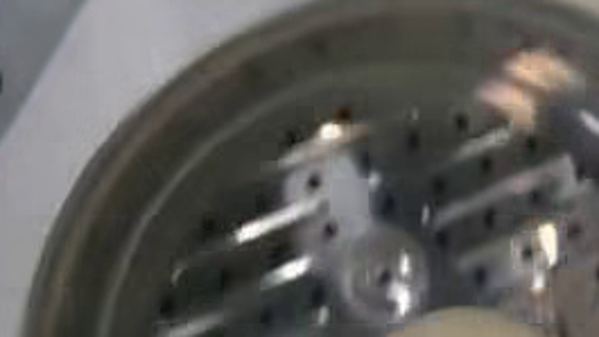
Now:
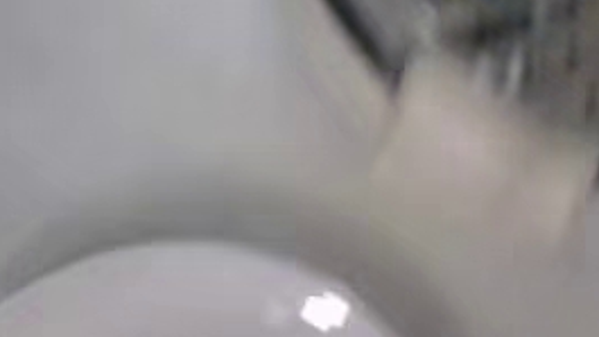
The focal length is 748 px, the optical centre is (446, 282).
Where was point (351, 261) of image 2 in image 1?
out of view
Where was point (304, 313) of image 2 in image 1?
out of view
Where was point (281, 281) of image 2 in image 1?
out of view
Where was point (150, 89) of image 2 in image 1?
out of view
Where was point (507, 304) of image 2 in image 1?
out of view
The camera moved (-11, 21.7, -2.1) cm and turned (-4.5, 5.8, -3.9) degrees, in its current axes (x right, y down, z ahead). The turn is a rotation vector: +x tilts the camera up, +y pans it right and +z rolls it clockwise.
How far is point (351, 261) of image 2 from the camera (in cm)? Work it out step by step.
In image 1: out of view, so can't triangulate
Depth ≈ 47.3 cm
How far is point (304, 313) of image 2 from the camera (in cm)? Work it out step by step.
In image 1: out of view, so can't triangulate
Depth ≈ 44.6 cm
